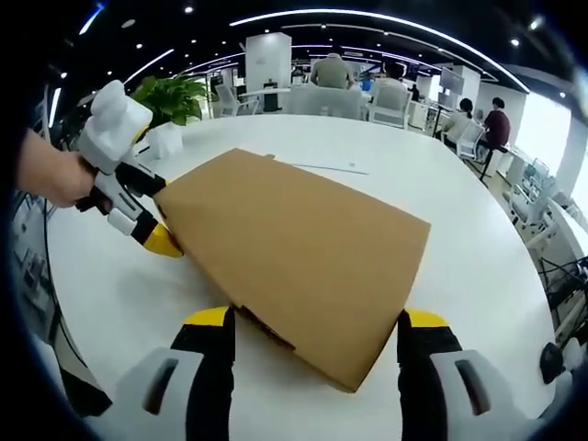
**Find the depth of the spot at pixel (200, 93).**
Somewhere near 49.9 centimeters.

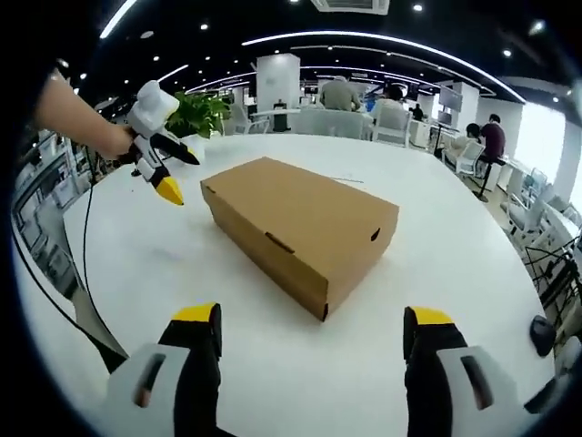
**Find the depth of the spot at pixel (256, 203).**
Somewhere near 23.9 centimeters.

